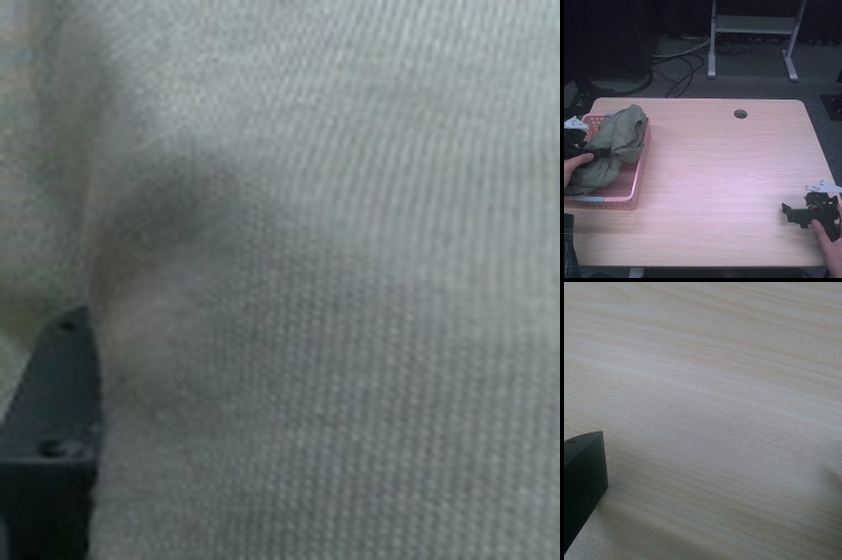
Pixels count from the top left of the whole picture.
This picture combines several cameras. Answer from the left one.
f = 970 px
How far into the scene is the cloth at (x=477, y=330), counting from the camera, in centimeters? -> about 6.0 centimeters
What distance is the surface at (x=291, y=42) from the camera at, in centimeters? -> about 6.9 centimeters
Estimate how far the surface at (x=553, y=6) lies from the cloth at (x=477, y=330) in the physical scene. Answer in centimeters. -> about 2.5 centimeters
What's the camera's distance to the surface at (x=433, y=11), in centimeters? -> about 6.8 centimeters
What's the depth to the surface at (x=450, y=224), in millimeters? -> about 62 millimeters
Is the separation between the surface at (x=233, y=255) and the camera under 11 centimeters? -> yes
